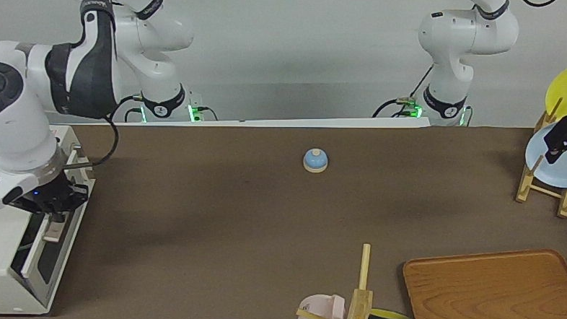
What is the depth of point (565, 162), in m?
1.077
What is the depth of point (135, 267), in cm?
98.2
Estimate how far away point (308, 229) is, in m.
1.046
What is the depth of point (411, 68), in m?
1.851
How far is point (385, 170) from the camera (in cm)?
116.2
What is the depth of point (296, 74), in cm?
185.0
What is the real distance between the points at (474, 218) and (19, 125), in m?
0.934
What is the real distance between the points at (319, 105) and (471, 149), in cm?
93.4
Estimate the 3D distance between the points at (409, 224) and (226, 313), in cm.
47.5
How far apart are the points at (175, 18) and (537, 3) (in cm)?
131.9
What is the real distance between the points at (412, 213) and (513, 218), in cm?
24.3
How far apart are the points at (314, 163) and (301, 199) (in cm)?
10.8
